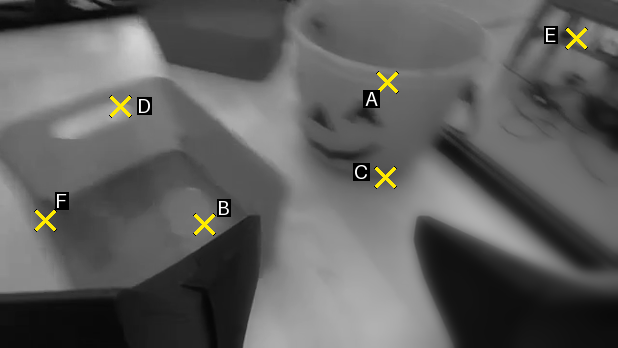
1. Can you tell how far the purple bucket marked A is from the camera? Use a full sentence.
By my estimate, the purple bucket marked A is 21.8 centimeters from the camera.
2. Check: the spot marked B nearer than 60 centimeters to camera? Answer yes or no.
yes
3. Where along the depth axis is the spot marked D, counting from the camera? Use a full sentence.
The distance between the lens and the spot marked D is 29.8 centimeters.
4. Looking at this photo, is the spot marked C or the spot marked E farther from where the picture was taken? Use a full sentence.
Between the spot marked C and the spot marked E, the one lying at greater depth is the spot marked E.
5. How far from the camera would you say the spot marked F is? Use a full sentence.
The spot marked F is at a depth of 27.0 centimeters.
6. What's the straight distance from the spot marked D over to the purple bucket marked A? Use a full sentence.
The 3D distance between the spot marked D and the purple bucket marked A comes to 25.1 centimeters.
